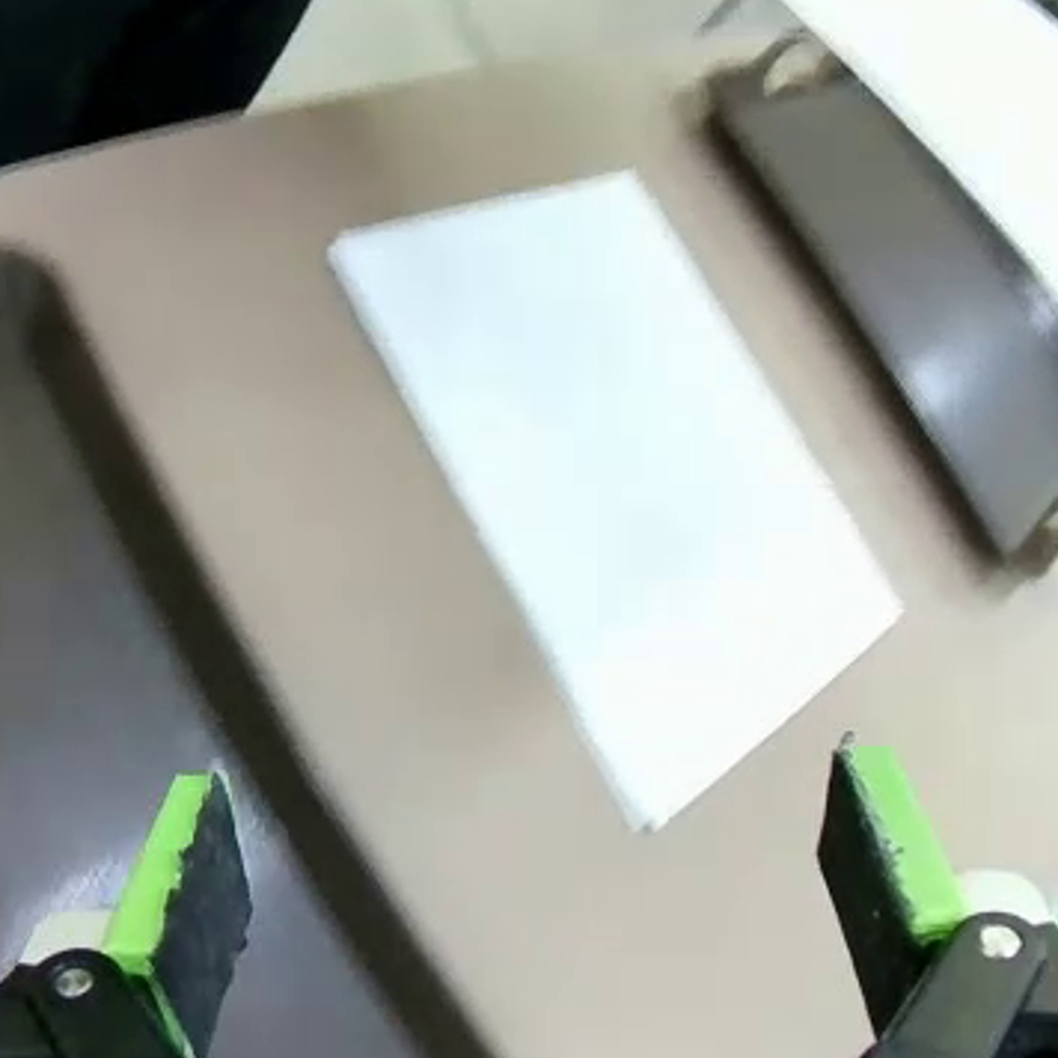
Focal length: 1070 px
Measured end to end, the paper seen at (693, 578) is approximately 30.1 centimeters.
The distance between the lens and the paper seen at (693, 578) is 50.6 centimeters.
